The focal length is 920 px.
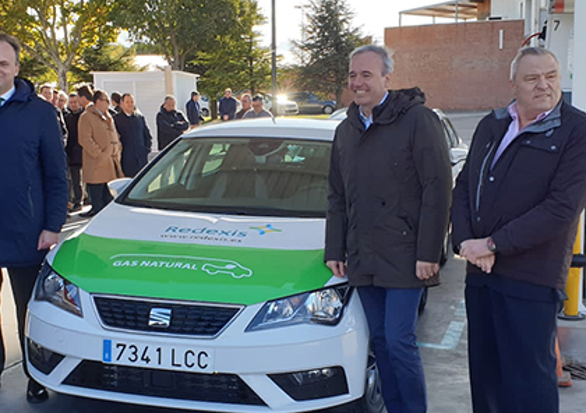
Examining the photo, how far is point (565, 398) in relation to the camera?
5.11 metres

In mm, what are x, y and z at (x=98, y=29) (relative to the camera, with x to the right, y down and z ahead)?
(-9431, -8546, 44746)

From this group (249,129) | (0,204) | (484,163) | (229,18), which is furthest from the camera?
(229,18)

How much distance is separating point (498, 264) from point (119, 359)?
5.56 feet

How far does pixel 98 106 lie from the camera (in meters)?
11.9

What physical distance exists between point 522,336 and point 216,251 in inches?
59.9

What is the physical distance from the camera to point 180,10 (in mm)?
49069

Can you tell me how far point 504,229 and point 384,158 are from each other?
63 cm

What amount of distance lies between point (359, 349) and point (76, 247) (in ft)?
5.14

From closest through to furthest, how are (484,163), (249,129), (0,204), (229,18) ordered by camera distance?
(484,163) < (0,204) < (249,129) < (229,18)

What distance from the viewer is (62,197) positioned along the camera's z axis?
4985 mm

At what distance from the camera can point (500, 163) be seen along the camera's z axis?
3775 mm

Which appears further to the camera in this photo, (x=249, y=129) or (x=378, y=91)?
(x=249, y=129)

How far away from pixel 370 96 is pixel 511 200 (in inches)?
30.4

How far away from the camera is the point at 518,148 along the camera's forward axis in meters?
3.71

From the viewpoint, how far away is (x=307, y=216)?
5.04 metres

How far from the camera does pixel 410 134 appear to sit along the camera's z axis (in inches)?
157

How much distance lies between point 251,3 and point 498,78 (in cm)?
1458

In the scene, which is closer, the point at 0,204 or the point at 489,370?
the point at 489,370

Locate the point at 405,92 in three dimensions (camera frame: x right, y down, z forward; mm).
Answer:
(492, -498, 4099)

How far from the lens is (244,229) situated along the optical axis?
481 centimetres

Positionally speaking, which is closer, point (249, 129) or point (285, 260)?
point (285, 260)

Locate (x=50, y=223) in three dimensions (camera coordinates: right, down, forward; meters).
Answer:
(-1.31, 0.09, 4.94)
